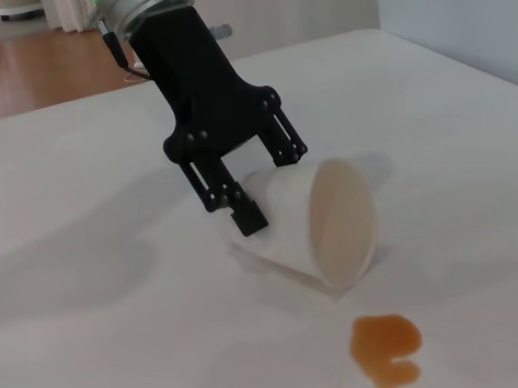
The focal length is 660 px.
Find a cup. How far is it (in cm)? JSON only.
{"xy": [321, 234], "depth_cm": 41.8}
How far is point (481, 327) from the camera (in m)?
0.37
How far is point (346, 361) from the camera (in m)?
0.36
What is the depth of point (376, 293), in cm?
40.3
